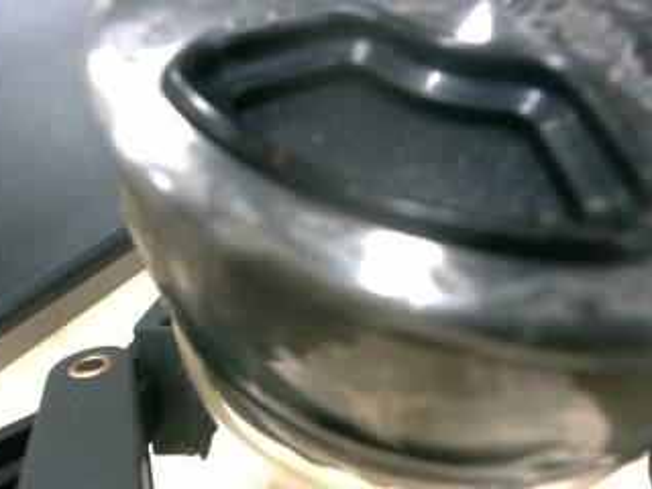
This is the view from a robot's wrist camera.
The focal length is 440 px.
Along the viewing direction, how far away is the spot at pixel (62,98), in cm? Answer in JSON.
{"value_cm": 19.5}

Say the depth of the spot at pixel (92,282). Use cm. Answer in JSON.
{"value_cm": 15.1}

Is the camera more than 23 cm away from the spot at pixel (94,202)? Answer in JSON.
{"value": false}

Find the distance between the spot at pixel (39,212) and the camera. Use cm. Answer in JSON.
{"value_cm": 16.1}

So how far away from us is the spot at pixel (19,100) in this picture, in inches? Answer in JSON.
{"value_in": 7.5}

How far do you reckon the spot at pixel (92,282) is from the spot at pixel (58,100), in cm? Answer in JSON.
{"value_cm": 9.4}

